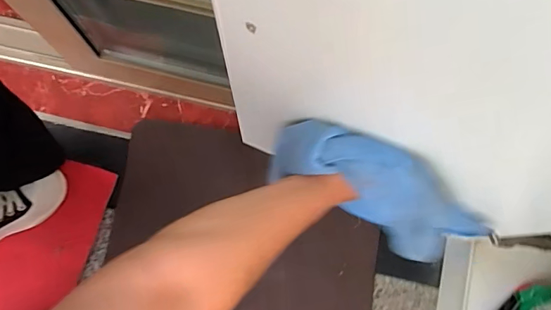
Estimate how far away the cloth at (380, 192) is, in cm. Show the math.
Edges: (286, 124), (482, 237)
True size ≈ 25.8 cm
Size in the image = √((482 - 286)² + (237 - 124)²) = 226 px
Focal length ≈ 430 px
Distance = focal length · true size / size in the image = 430 · 25.8 / 226 = 49.1 cm
